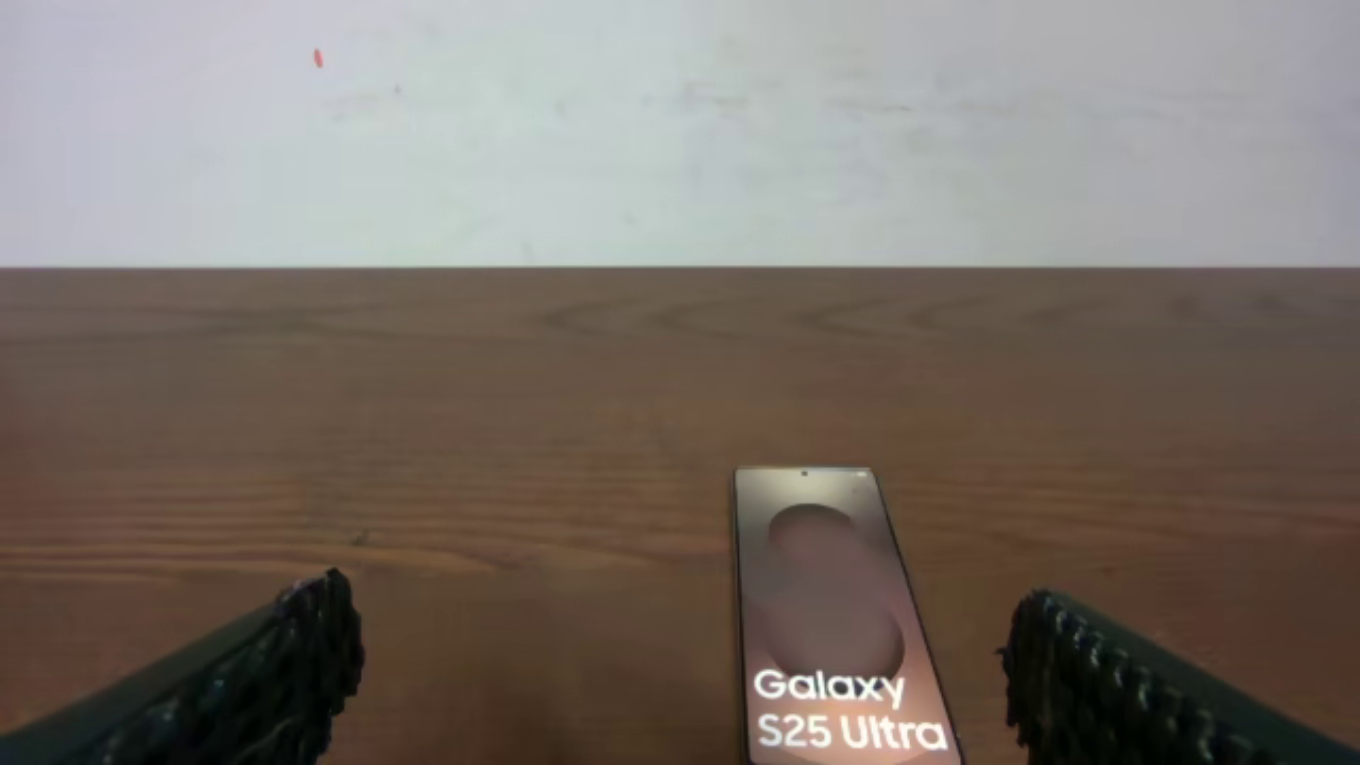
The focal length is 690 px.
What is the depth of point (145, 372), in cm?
44.5
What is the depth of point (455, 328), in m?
0.51
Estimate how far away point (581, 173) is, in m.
0.56
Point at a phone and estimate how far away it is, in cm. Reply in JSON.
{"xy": [842, 698], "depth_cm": 25.7}
